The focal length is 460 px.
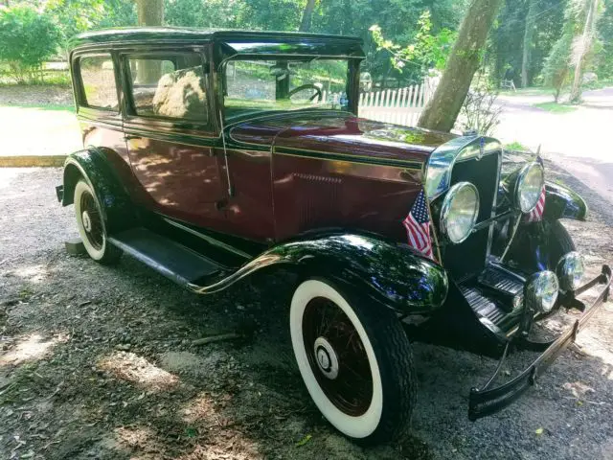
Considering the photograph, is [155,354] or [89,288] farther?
[89,288]

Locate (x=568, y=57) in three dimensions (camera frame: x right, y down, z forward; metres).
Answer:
(15.10, -9.91, 26.64)

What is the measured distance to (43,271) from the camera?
4.03 meters

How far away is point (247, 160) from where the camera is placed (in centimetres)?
288

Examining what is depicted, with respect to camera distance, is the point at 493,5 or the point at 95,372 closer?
the point at 95,372

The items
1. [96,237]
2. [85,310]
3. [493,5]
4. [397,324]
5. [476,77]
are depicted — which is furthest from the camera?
[476,77]

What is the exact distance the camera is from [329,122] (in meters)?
3.11

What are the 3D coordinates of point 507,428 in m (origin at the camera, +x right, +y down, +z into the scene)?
(1.01, 1.00, 2.33)

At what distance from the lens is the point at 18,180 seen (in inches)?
278

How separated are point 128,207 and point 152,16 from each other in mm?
5878

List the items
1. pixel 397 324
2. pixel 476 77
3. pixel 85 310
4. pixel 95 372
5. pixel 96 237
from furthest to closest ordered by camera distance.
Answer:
pixel 476 77
pixel 96 237
pixel 85 310
pixel 95 372
pixel 397 324

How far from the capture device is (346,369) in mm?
2305

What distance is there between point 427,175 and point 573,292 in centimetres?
124

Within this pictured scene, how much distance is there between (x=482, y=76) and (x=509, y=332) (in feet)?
28.5

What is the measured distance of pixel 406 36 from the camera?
747 inches

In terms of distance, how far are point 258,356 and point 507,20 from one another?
37987 millimetres

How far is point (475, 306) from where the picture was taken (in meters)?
2.46

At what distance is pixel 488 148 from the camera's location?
2.59m

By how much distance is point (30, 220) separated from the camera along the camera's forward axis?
536cm

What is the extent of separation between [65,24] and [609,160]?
69.6ft

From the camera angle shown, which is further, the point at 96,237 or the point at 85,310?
the point at 96,237

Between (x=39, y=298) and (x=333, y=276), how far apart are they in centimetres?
265

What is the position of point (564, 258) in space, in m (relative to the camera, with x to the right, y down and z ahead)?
(1.49, 0.16, 2.66)
